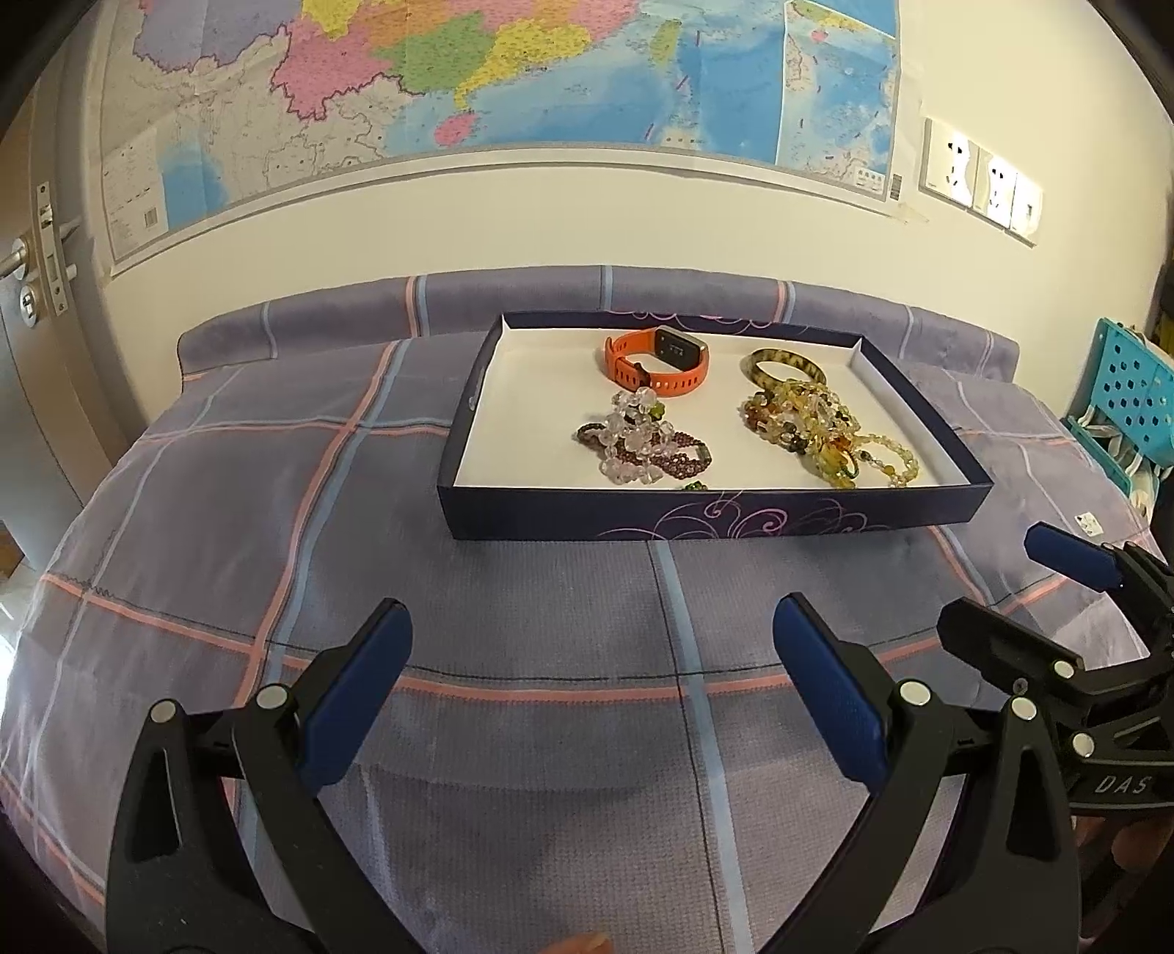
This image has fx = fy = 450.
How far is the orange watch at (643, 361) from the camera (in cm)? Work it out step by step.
Physical size: about 6.7 cm
Opposite edges: (605, 361), (708, 361)
Size in pixels = 708 - 605 = 103 px
Distance = focal length * physical size / size in pixels = 450 * 6.7 / 103 = 29.3 cm
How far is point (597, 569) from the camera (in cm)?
18.3
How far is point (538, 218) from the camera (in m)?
0.34
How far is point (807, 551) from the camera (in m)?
0.19
